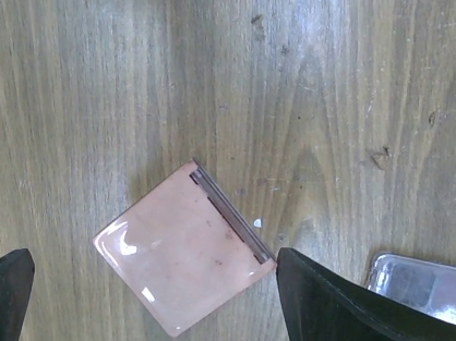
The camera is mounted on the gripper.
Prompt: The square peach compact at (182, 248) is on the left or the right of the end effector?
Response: right

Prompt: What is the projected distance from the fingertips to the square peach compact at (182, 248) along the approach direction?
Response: ~1.5 inches

